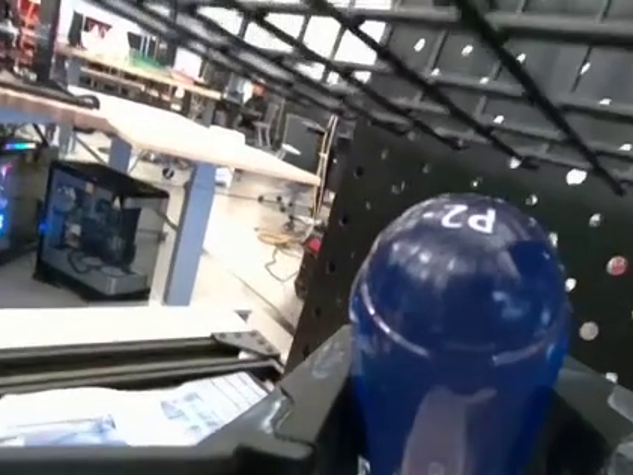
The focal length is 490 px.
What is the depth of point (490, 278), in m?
0.065
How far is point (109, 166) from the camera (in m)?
2.316
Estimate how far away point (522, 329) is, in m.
0.066
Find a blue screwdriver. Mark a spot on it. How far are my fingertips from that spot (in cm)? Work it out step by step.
Where the fingertips would meet: at (420, 353), depth ≈ 10.9 cm
Blue screwdriver: at (460, 338), depth ≈ 6.5 cm
Forward = object depth - fingertip depth = 6.5 - 10.9 = -4.4 cm
Right of the fingertips ≈ 0.1 cm
Down from the fingertips ≈ -0.9 cm
Distance = √(forward² + right² + down²) = √((-4.4)² + 0.1² + (-0.9)²) = 4.5 cm
